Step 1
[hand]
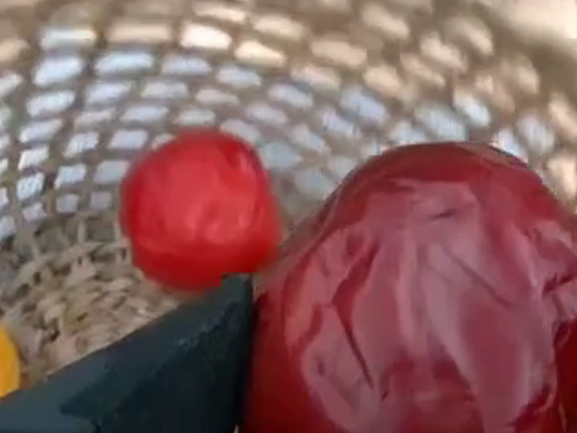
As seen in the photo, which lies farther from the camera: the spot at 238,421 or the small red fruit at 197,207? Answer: The small red fruit at 197,207
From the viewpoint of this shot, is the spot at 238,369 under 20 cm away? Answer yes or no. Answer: Yes
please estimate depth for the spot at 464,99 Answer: Approx. 23.9 cm
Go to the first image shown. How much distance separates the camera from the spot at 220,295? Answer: Approx. 10.0 cm
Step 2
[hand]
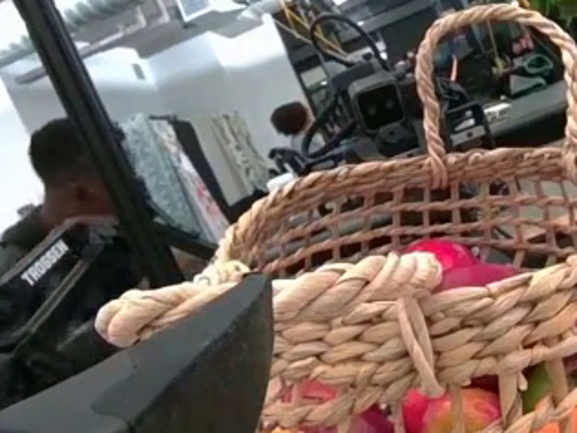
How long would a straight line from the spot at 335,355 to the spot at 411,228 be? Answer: Approx. 27.1 cm
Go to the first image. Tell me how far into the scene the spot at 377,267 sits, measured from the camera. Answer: Approx. 8.6 cm
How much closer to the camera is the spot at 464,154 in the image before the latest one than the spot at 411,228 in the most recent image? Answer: 36.7 cm
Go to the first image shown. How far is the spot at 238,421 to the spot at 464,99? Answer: Approx. 18.2 cm
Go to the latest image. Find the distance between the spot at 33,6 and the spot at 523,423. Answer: Approx. 73.6 cm
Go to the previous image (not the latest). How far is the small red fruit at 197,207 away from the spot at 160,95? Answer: Approx. 6.9 cm
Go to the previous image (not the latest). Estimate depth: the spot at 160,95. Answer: Approx. 30.6 cm
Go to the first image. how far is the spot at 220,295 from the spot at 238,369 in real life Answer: Approx. 1.2 cm
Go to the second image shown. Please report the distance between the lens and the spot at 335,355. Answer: Approx. 21.1 cm
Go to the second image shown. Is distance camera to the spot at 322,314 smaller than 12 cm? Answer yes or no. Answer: No
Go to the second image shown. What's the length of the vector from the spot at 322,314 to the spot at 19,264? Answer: Approx. 81.7 cm
